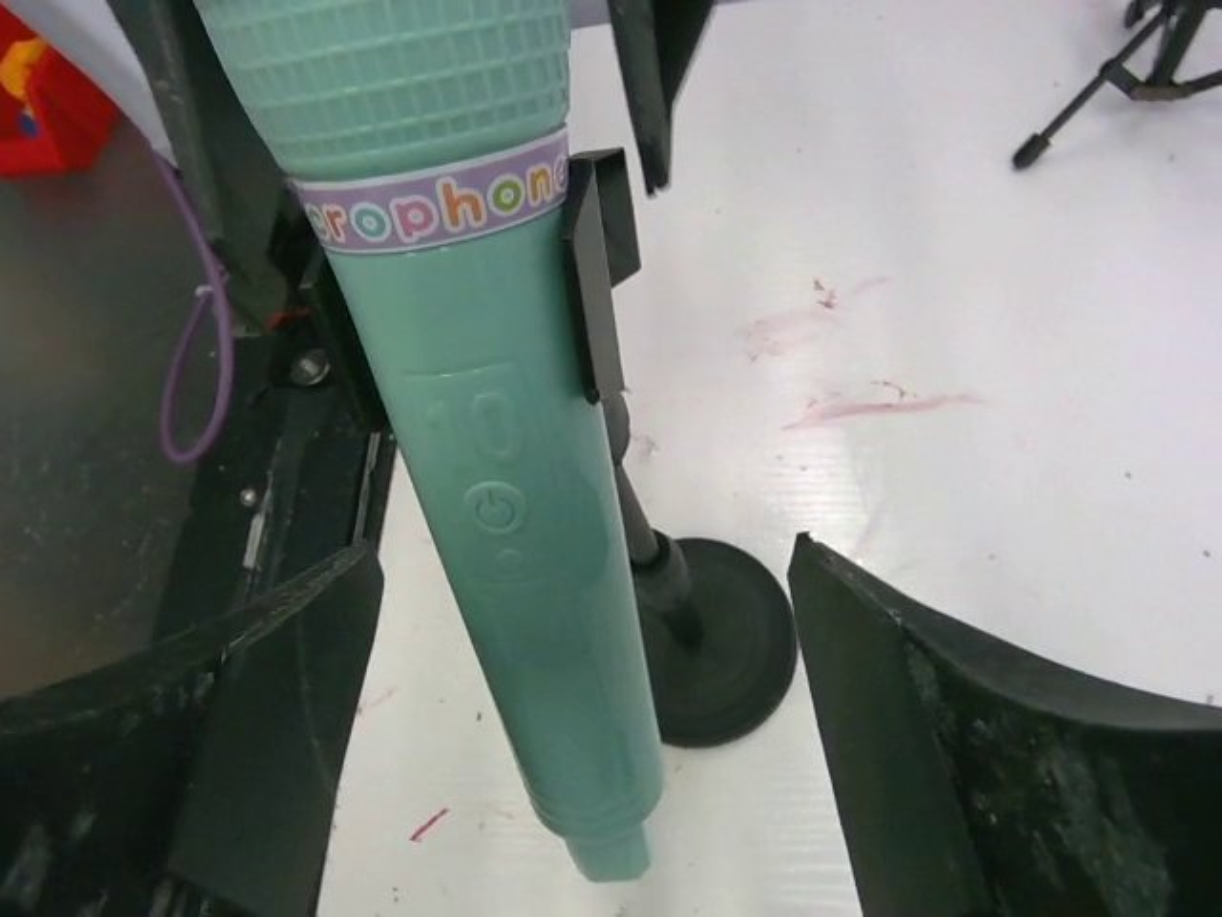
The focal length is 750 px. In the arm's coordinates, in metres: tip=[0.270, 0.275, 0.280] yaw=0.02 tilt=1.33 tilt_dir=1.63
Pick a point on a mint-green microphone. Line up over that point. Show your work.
Mint-green microphone: pixel (451, 75)
Spot straight below the gripper: (698, 723)
Error right in the image ≈ -0.001 m
Error up in the image ≈ 0.040 m
Image right, in the arm's axes = (cos(yaw), sin(yaw)) = (cos(0.02), sin(0.02)) = (1.000, 0.020)
Image up, in the arm's axes = (-sin(yaw), cos(yaw)) = (-0.020, 1.000)
Move = error right · image right + error up · image up = -0.001 · (1.000, 0.020) + 0.040 · (-0.020, 1.000) = (-0.002, 0.040) m
Goal = tip + move = (0.270, 0.275) + (-0.002, 0.040) = (0.268, 0.315) m
Length of the move = √((-0.002)² + 0.040²) = 0.040 m
Lined up before the move (within 0.02 m)? 0.040 ≥ 0.02, so no
